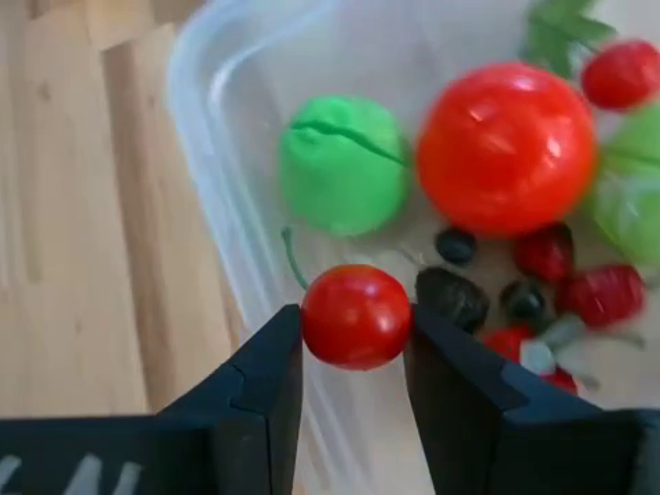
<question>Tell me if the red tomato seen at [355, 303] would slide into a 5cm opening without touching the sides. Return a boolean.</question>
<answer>true</answer>
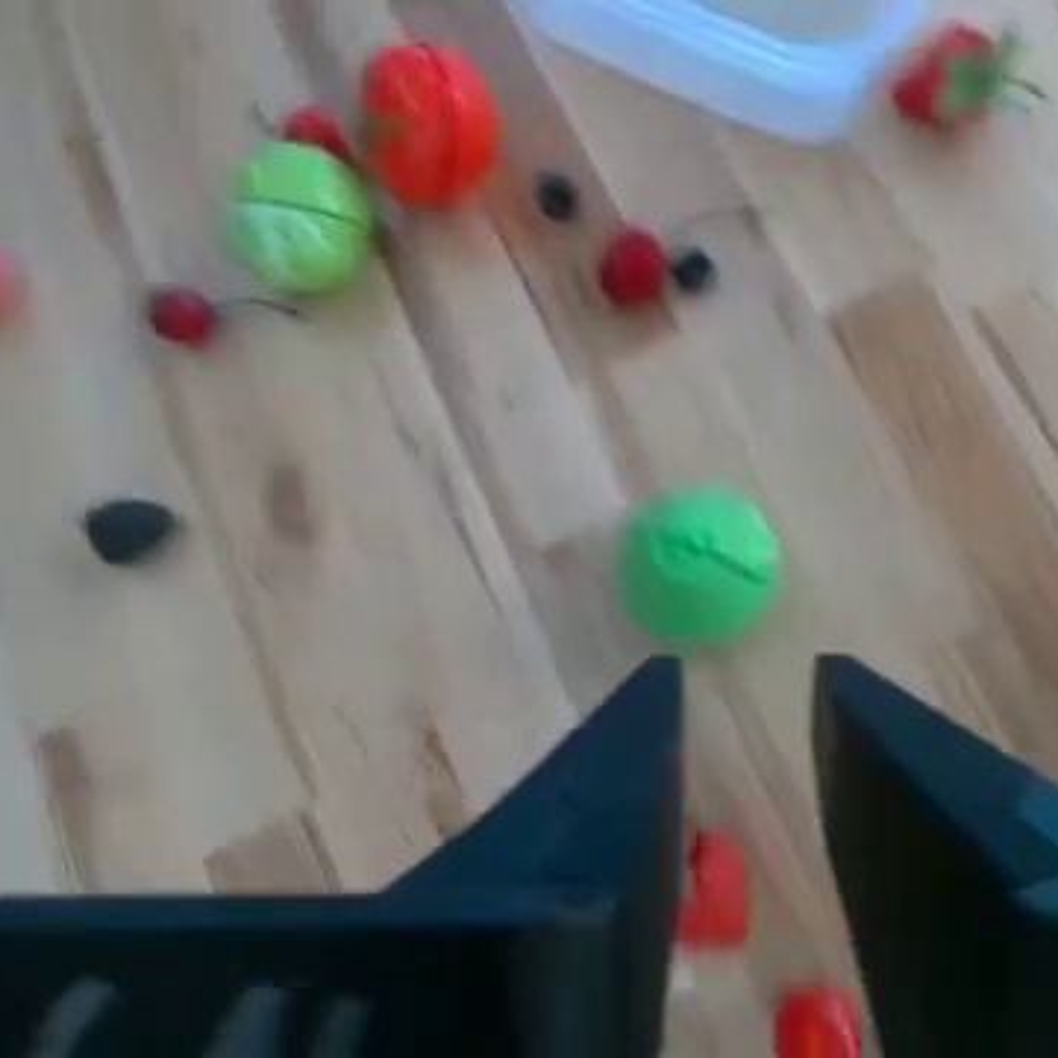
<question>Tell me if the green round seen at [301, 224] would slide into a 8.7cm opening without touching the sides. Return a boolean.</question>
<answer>true</answer>
